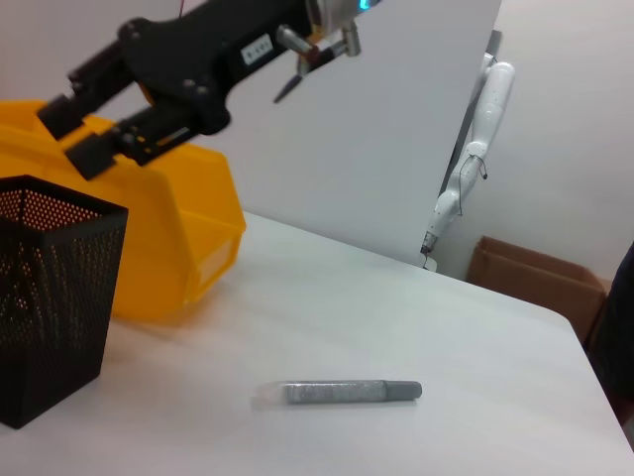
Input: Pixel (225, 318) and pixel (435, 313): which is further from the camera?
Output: Pixel (435, 313)
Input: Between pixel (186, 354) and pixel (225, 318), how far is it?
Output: 3.0 inches
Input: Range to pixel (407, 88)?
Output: 30.5 inches
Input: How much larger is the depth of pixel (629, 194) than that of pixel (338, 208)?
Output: 68.2 inches
